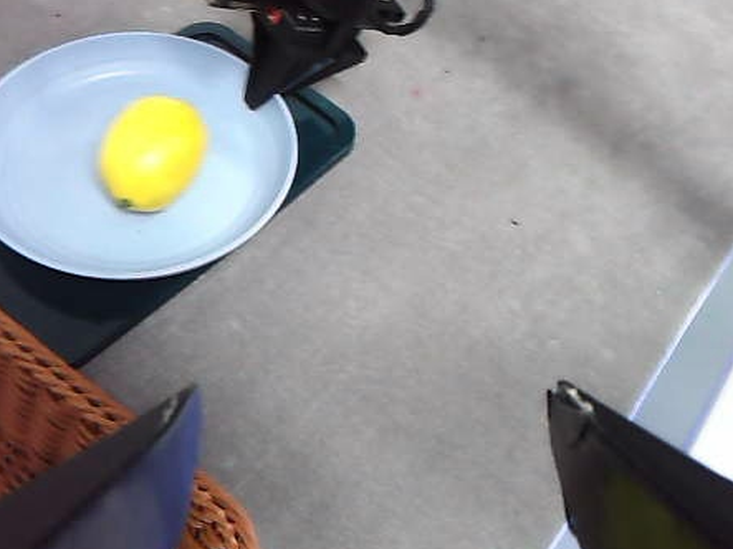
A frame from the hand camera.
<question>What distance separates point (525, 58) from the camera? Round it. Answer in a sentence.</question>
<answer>The depth of point (525, 58) is 60 cm.</answer>
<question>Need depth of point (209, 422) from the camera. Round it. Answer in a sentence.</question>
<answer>From the lens, point (209, 422) is about 41 cm away.</answer>
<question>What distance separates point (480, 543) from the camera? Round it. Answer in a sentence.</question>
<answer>From where the picture was taken, point (480, 543) is about 39 cm away.</answer>
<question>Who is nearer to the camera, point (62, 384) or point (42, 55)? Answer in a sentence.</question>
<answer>Checking point (62, 384) against point (42, 55), the one with less depth is point (62, 384).</answer>
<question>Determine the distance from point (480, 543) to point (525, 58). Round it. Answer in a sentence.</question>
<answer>The Euclidean distance from point (480, 543) to point (525, 58) measures 38 cm.</answer>
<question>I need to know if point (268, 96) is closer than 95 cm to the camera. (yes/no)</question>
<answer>Yes</answer>
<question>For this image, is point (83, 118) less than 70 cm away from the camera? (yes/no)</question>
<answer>Yes</answer>
